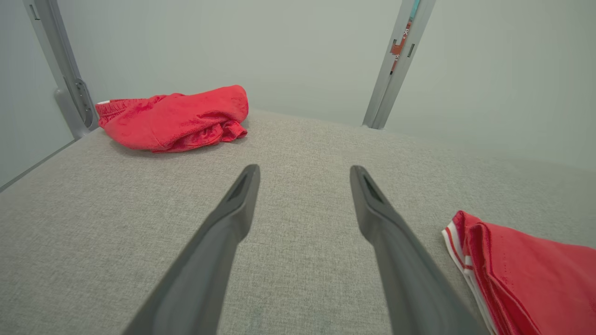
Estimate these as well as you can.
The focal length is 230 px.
[INFO] measured depth of the folded garment located at [526, 274]: 7 inches
[INFO] pixel [108, 56] depth beyond pixel [104, 149]: 16 inches
[INFO] depth of pixel [375, 145]: 15 inches
[INFO] pixel [182, 208] distance from viewpoint: 9 inches
[INFO] pixel [515, 257] depth from viewpoint: 7 inches
[INFO] proximity winner pixel [99, 201] vs pixel [386, 78]: pixel [99, 201]
